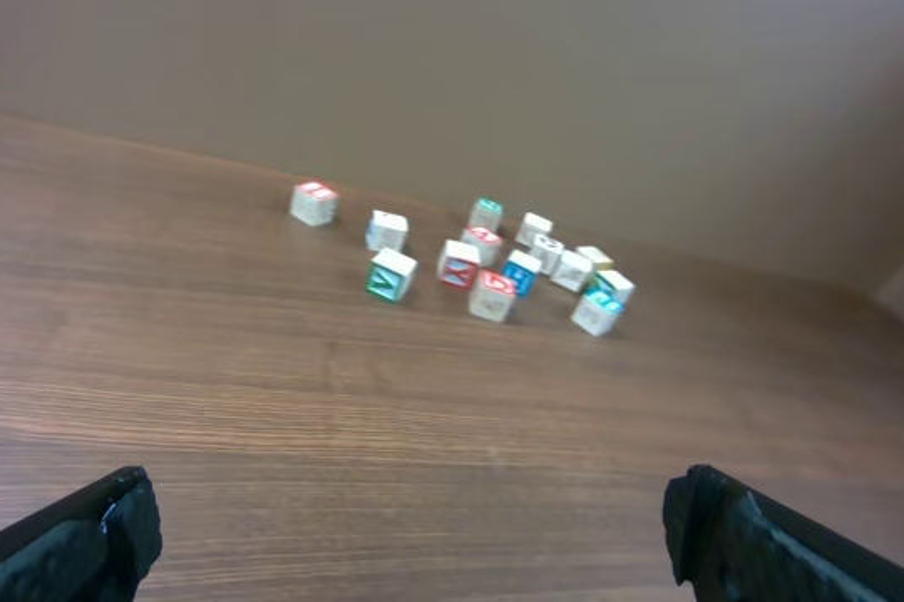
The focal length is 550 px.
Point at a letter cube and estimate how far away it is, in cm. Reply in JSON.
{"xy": [312, 208], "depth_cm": 50.9}
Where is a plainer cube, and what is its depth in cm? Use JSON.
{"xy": [521, 270], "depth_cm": 51.6}
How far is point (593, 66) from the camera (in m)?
0.597
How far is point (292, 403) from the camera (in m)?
0.327
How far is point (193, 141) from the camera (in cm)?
56.2
